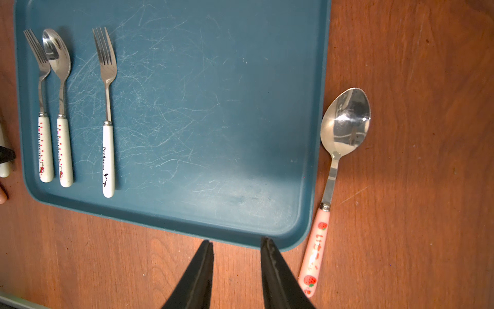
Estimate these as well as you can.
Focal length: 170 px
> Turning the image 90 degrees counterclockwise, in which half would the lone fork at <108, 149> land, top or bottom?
Bottom.
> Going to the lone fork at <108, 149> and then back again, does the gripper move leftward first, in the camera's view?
Yes.
